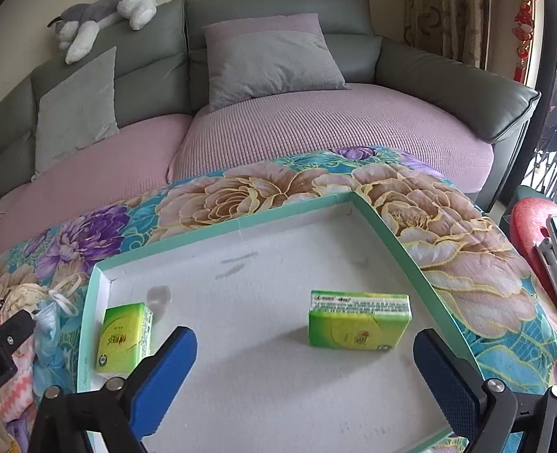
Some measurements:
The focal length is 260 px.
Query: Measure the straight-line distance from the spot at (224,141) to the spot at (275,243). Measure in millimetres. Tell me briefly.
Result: About 310 mm.
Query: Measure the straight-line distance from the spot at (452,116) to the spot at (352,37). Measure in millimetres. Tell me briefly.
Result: About 562 mm.
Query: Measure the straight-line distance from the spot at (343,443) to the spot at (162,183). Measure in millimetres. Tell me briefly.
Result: About 478 mm.
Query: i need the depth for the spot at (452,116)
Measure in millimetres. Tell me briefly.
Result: It's 553 mm away.
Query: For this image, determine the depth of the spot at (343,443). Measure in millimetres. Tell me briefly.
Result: About 119 mm from the camera.
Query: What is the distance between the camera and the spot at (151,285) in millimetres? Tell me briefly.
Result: Looks like 232 mm.
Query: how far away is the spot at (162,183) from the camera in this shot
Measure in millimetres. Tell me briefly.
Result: Approximately 456 mm.
